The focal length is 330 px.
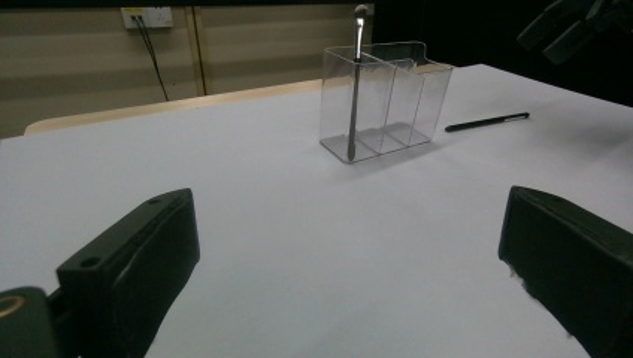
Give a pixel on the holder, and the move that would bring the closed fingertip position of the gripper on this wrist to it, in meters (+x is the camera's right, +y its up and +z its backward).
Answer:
(384,97), offset (0.054, 0.084, -0.191)

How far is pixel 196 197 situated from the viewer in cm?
27.4

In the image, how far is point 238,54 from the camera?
1493mm

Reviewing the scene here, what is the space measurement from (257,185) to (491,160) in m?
0.253

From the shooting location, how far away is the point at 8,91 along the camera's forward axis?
1.089 m

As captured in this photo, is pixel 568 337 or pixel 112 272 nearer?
pixel 112 272

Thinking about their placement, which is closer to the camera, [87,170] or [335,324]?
[335,324]

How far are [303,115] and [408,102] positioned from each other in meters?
0.149

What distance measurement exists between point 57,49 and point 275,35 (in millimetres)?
858

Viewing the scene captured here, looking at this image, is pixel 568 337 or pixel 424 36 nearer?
pixel 568 337

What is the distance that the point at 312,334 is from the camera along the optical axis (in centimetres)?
17.9

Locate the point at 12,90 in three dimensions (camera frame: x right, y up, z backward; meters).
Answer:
(-1.034, 0.303, -1.094)

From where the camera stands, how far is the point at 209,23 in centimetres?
135.8

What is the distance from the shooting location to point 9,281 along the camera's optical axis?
19.8 cm

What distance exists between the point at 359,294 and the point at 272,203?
0.108m

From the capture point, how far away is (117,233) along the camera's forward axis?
0.221 ft

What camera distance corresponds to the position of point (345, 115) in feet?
0.997

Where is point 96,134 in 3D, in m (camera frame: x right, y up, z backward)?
(-0.244, 0.049, -0.355)
